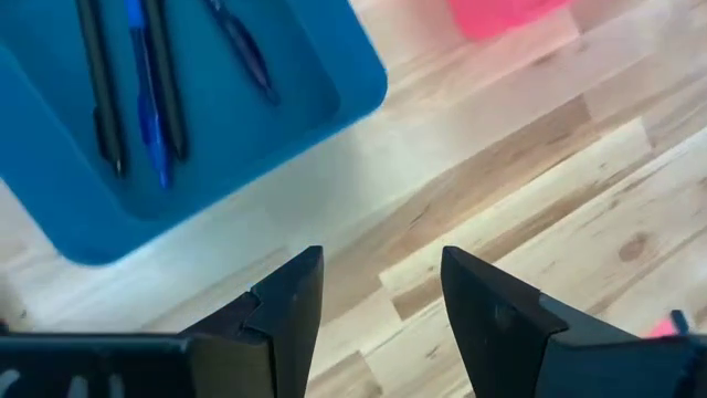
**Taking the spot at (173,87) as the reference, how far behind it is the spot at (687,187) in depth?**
11.2 cm

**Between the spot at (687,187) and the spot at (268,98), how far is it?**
39.6 cm

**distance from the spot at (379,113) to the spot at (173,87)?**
14.0 cm

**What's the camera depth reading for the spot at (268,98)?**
24.8 cm

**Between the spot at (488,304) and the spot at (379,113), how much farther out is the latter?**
18.9 cm

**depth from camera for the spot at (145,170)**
23.3 cm

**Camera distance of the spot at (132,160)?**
23.1 cm

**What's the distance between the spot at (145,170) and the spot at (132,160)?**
1.0 cm

